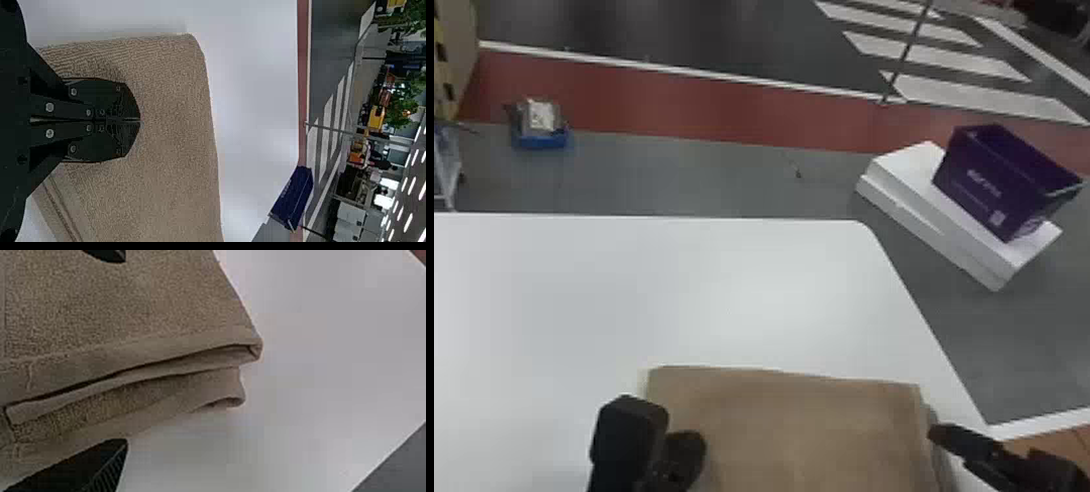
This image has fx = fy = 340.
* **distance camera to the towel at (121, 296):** 27.5 cm.
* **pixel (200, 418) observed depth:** 25.5 cm.
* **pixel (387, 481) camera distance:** 129.6 cm.
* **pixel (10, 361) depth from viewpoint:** 22.8 cm.
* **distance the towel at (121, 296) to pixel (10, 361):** 8.7 cm.
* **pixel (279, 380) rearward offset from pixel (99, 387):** 6.1 cm.
